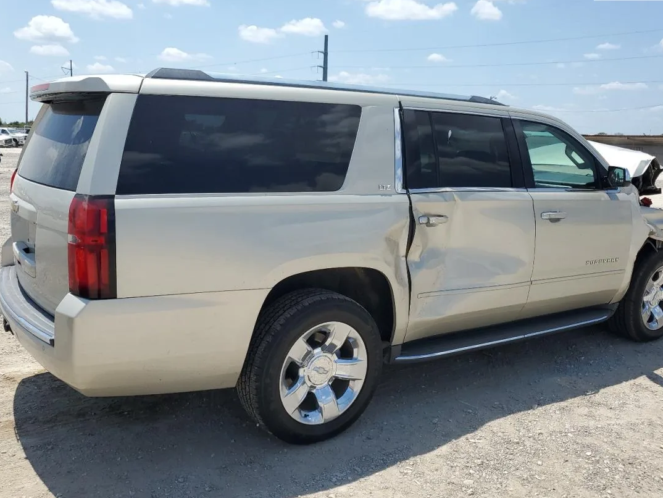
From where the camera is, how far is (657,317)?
17.6ft

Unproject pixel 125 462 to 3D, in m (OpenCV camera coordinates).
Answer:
(-1.07, 1.11, 3.25)

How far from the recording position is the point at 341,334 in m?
3.44

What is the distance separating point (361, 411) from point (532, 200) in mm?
1883

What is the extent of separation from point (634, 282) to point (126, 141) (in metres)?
4.20

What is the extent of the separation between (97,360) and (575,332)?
4.22 m

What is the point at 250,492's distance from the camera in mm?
3030

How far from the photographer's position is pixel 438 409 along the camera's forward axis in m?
3.99

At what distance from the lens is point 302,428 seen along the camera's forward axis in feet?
11.1

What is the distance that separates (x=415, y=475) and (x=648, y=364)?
2.66 meters

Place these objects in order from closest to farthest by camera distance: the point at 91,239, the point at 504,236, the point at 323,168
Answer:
1. the point at 91,239
2. the point at 323,168
3. the point at 504,236

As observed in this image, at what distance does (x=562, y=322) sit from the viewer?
4.67 metres

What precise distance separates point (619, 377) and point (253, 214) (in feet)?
10.4

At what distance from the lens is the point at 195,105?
3.07 meters

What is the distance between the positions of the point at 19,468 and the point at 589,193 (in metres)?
4.15

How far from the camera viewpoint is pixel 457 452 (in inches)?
137

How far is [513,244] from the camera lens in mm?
4167

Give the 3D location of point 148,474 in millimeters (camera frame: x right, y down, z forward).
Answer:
(-929, 1142, 3151)

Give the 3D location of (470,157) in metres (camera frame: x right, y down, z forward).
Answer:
(0.90, -0.60, 4.06)

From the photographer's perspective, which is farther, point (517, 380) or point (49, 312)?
point (517, 380)

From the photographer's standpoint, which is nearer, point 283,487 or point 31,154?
point 283,487

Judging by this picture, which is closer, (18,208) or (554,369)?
(18,208)

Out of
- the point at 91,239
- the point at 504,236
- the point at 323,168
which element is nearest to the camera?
the point at 91,239
